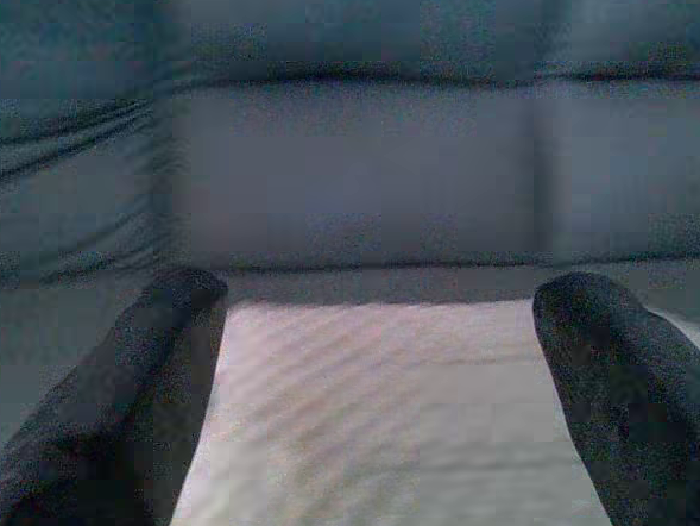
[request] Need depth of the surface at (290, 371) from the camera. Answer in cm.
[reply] Approx. 32.9 centimetres
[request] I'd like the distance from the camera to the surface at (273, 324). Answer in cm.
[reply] Approx. 37.6 centimetres
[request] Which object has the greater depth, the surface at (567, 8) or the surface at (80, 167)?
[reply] The surface at (567, 8)
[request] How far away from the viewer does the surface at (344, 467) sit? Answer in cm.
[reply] Approx. 26.3 centimetres
